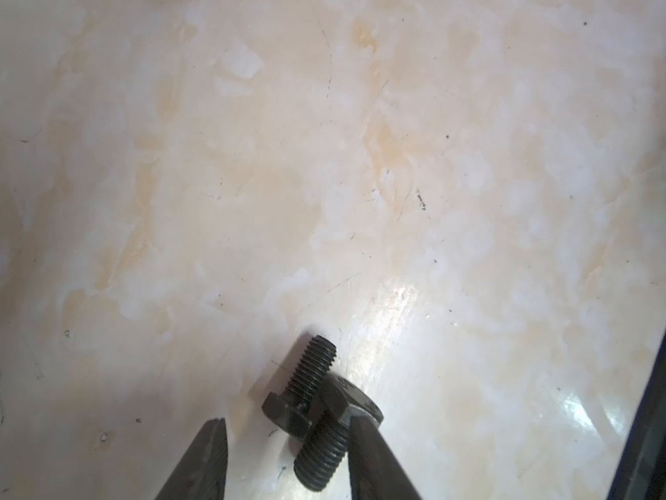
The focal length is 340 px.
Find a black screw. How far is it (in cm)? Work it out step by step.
Pixel: (325, 447)
Endpoints: (303, 484), (340, 423)
Size in pixels = √((340 - 303)² + (484 - 423)²) = 71 px
Physical size ≈ 2.6 cm
Distance from the camera = focal length × physical size / size in pixels = 340 × 2.6 / 71 = 12.5 cm
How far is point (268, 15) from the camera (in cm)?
14.7
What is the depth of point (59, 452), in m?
0.12
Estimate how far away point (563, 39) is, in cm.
17.1
